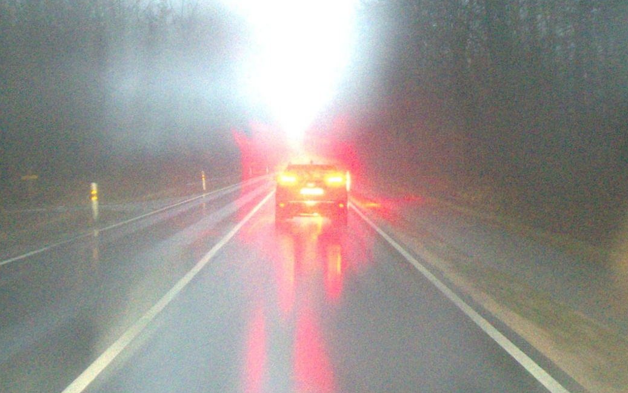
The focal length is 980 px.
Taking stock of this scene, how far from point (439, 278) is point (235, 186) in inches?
390

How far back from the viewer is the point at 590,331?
9603 mm

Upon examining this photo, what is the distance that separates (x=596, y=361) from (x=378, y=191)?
1458 centimetres

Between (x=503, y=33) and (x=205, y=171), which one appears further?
(x=205, y=171)

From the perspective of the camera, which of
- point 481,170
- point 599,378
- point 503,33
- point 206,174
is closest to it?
point 599,378

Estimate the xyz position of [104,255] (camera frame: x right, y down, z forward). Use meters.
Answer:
(-5.79, 1.56, 27.29)

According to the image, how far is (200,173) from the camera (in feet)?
184

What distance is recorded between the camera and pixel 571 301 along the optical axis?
11.6 metres

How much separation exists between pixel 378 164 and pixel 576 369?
14912mm

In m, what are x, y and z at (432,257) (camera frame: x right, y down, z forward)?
(1.99, 0.97, 16.41)

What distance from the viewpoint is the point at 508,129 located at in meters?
38.1

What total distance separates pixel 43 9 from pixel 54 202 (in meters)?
12.9

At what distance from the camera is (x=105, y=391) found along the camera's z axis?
22.4 ft

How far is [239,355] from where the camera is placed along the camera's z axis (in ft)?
25.8

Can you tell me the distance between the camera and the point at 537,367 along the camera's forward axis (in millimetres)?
7548

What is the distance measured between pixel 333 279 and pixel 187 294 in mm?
10391

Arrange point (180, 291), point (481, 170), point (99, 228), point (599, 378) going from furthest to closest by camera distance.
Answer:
point (481, 170) > point (99, 228) > point (180, 291) > point (599, 378)

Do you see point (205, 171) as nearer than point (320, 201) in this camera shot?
No

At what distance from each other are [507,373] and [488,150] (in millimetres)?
39098

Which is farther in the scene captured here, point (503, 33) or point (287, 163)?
point (503, 33)

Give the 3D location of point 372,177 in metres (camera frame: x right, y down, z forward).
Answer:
(1.34, -0.41, 22.48)

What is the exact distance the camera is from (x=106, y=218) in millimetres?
27371

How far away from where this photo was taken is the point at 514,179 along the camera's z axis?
125 ft
